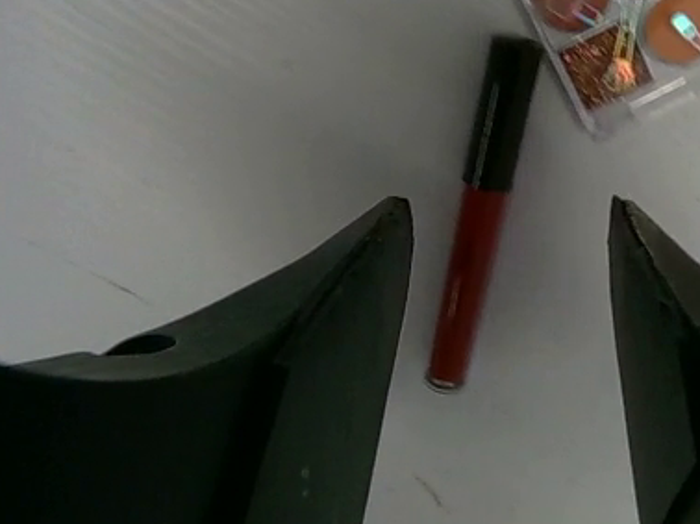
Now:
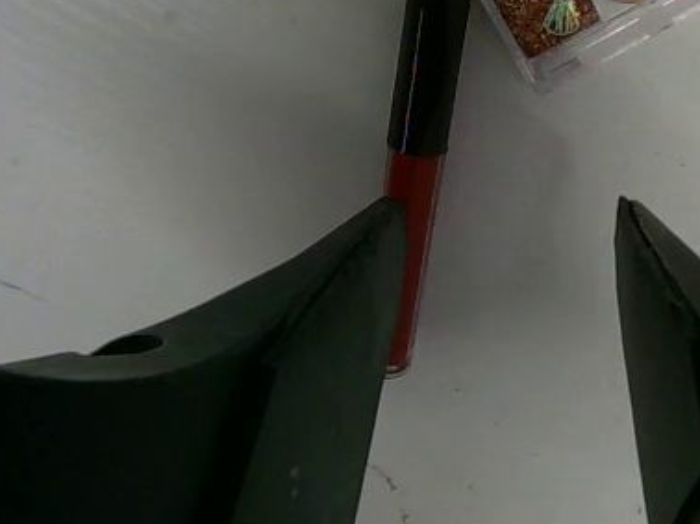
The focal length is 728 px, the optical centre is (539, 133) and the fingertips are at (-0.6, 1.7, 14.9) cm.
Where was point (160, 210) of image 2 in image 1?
[262, 230]
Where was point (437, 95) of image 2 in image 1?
[505, 138]
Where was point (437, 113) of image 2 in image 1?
[504, 155]
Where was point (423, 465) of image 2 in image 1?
[468, 484]
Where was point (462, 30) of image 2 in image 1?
[531, 83]
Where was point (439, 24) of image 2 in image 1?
[511, 77]
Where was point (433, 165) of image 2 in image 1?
[500, 201]
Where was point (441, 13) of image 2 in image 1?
[514, 67]
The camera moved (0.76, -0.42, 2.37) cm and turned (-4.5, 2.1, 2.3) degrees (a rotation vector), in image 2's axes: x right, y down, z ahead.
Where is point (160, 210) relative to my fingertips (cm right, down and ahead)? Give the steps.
Same point in image 1: (262, 230)
Lens distortion: small
Without the rotation = (262, 230) rotated by (4.5, -2.1, -2.3) degrees = (236, 185)
Shift in x = 236 - 160 = 76 px
Pixels from centre = 236 - 539 = -303 px
Depth = (focal length * move right - pixels from centre * move ahead) / shift = (728 * 0.76 - (-303) * 2.37) / 76 = (553.28 - (-718.11)) / 76 = 1271.39 / 76 = 16.7 cm
Right of the camera = (x - centre x) * depth / focal length = (160 - 539) * 16.7 / 728 = -8.7 cm
Down from the camera = (y - centre y) * depth / focal length = (210 - 133) * 16.7 / 728 = 1.8 cm
Offset = (right, down, depth) - fingertips = (-8.7, 1.8, 16.7) - (-0.6, 1.7, 14.9) = (-8.1, 0.1, 1.8) cm
If I closed now, would that point be between the fingertips? no
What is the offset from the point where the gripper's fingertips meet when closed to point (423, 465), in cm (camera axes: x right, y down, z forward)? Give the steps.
Same point in image 1: (468, 484)
Lens distortion: small
Without the rotation = (468, 484) rotated by (4.5, -2.1, -2.3) degrees = (456, 420)
Shift in y = 420 - 465 = -45 px
Pixels from centre = 420 - 133 = 287 px
Depth = (focal length * move down - pixels from centre * move ahead) / shift = (728 * (-0.42) - 287 * 2.37) / (-45) = (-305.76 - 680.19) / (-45) = -985.95 / (-45) = 21.9 cm
Right of the camera = (x - centre x) * depth / focal length = (423 - 539) * 21.9 / 728 = -3.5 cm
Down from the camera = (y - centre y) * depth / focal length = (465 - 133) * 21.9 / 728 = 10.0 cm
Offset = (right, down, depth) - fingertips = (-3.5, 10.0, 21.9) - (-0.6, 1.7, 14.9) = (-2.9, 8.3, 7.0) cm
If I closed now, would that point be between the fingertips? no
